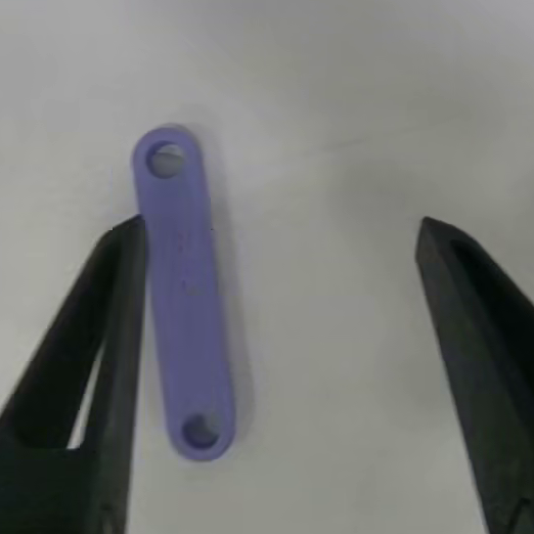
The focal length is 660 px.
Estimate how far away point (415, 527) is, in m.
0.174
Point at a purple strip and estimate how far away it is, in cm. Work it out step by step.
Pixel: (195, 385)
Edge pixels: (163, 127), (207, 459)
Span in the image = √((207 - 163)² + (459 - 127)²) = 335 px
Real span ≈ 8.7 cm
Depth = focal length · real span / span in the image = 660 · 8.7 / 335 = 17.1 cm
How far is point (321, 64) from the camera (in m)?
0.179
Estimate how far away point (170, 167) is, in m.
0.177
